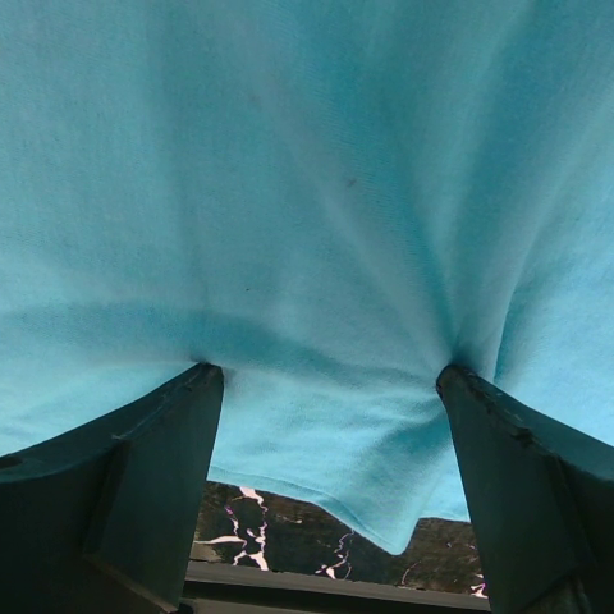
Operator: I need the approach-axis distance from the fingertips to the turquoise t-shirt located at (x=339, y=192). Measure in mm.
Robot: 13 millimeters
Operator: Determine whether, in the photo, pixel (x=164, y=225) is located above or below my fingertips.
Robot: above
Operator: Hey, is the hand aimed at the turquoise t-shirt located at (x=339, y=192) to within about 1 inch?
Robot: no
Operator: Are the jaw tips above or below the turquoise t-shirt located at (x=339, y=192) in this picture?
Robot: below
